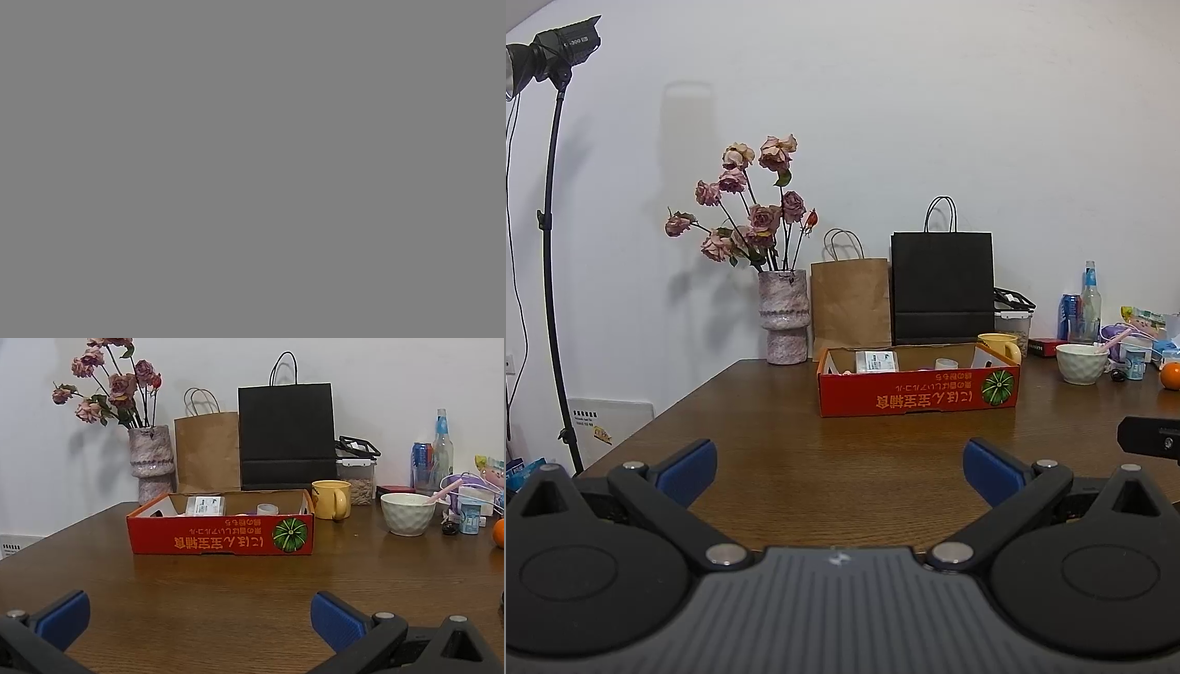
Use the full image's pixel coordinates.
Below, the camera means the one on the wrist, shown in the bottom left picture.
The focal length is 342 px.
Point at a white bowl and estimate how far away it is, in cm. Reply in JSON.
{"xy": [408, 514], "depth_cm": 56.1}
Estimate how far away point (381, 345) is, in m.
0.808
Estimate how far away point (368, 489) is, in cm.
83.9
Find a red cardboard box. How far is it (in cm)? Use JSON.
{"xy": [221, 536], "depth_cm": 57.9}
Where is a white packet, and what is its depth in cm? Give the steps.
Position in the image: (207, 506)
Opposite edges: (186, 505), (224, 505)
Size in the image = 224 - 186 = 38 px
True size ≈ 8.6 cm
Depth = focal length · true size / size in the image = 342 · 8.6 / 38 = 77.4 cm
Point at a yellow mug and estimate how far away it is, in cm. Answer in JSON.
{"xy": [331, 499], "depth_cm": 73.5}
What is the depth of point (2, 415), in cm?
128.1
